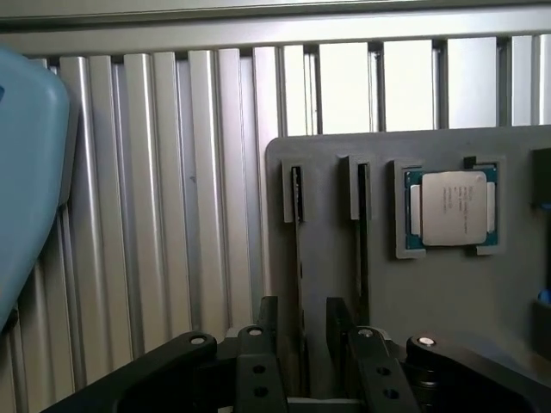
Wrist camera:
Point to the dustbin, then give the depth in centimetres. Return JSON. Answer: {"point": null, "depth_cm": null}
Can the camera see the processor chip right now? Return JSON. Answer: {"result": true}
